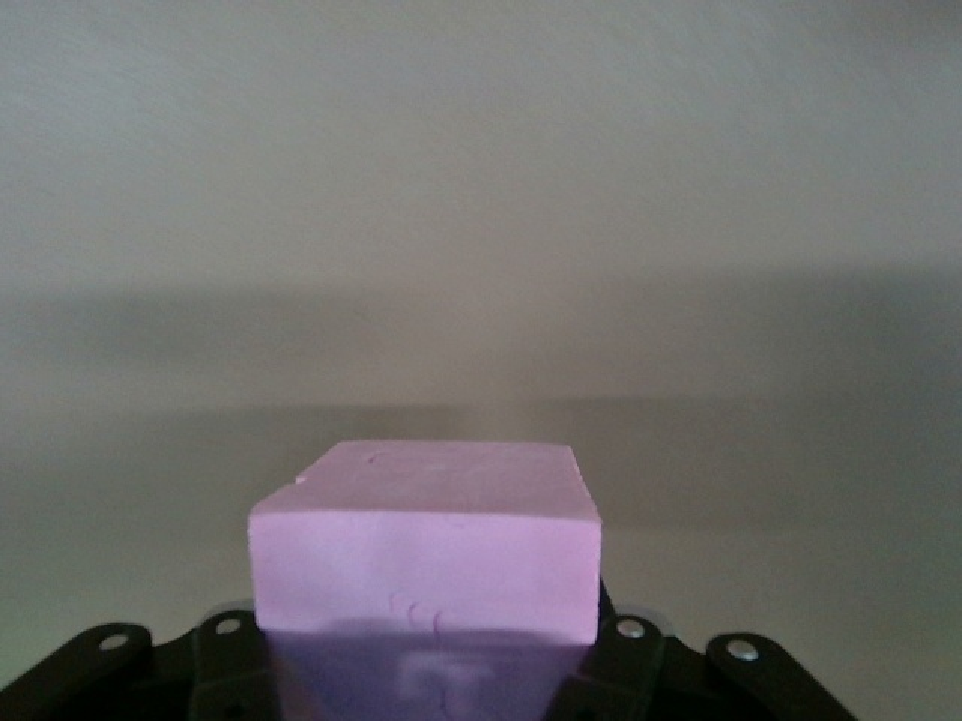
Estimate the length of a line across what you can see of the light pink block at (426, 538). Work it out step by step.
Actual span ≈ 6.4 cm
Edge pixels: (249, 532), (601, 545)
Apparent span = √((601 − 249)² + (545 − 532)²) = 352 px
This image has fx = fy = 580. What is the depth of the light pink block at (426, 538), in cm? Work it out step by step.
Depth = focal length × actual span ÷ apparent span = 580 × 6.4 ÷ 352 = 10.5 cm
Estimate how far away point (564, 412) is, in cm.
24.4
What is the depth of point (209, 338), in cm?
23.9
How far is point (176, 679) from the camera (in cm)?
10.4
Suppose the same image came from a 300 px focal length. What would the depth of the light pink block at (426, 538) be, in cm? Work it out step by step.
Depth = focal length × actual span ÷ apparent span = 300 × 6.4 ÷ 352 = 5.5 cm
